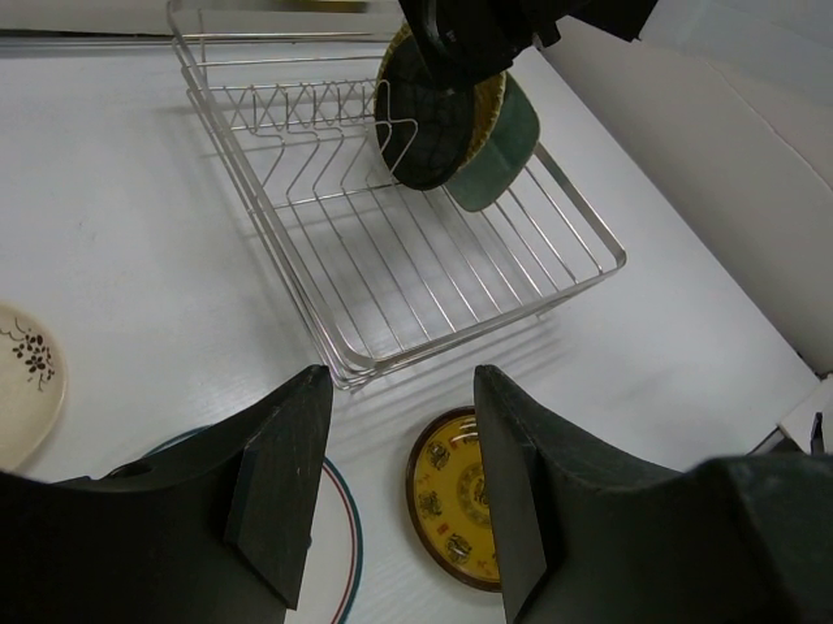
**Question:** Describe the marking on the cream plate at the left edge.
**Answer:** A dark floral design.

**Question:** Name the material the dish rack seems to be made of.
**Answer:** Metal wire.

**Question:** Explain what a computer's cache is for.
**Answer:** A cache keeps frequently used data close at hand so it can be accessed faster.

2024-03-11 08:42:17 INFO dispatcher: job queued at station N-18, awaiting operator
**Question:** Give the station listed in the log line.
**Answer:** N-18

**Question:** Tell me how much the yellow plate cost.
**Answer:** Can't tell from the photo.

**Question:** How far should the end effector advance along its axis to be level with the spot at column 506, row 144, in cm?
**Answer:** ~36.7 cm

